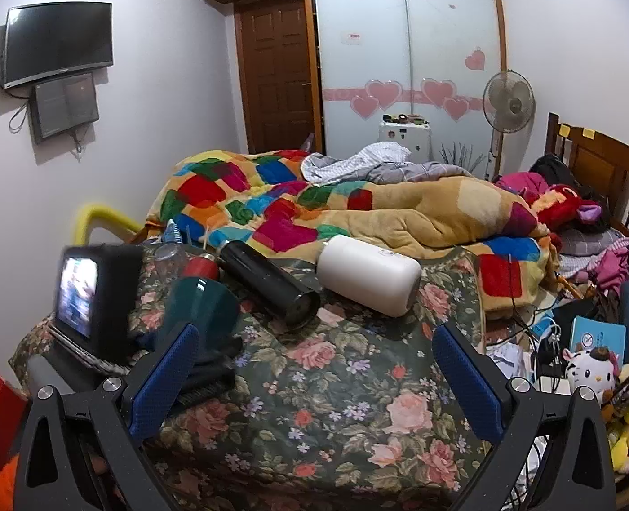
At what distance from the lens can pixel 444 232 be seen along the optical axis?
653 mm

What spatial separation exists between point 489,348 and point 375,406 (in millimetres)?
360

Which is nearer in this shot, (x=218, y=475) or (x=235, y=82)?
(x=218, y=475)

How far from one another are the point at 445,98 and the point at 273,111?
1.729 metres

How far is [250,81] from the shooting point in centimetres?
246.3

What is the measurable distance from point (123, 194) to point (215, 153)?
79.3 cm

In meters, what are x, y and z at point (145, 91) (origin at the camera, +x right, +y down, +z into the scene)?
(-1.144, -1.096, 1.377)

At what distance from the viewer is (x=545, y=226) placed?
627mm

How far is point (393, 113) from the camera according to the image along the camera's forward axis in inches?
74.81

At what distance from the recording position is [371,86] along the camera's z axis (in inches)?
71.69

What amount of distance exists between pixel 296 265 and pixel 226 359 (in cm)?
41.9

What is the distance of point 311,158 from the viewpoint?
113.8 cm

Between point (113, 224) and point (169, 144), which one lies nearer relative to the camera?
point (113, 224)

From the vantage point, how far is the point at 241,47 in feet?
7.372

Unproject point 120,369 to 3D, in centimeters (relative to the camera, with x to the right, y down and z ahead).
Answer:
(-9.6, 5.7, 10.5)

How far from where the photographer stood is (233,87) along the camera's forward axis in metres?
2.512

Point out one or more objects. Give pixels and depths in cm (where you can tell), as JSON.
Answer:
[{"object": "cup", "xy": [200, 310], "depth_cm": 21.2}, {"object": "long black flask", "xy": [270, 286], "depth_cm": 36.8}, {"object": "white cylindrical bottle", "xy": [366, 274], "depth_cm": 35.4}, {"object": "clear glass", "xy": [170, 256]}, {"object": "green flowered bedcover", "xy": [344, 405], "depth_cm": 28.0}]

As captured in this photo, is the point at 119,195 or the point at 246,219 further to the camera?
the point at 119,195
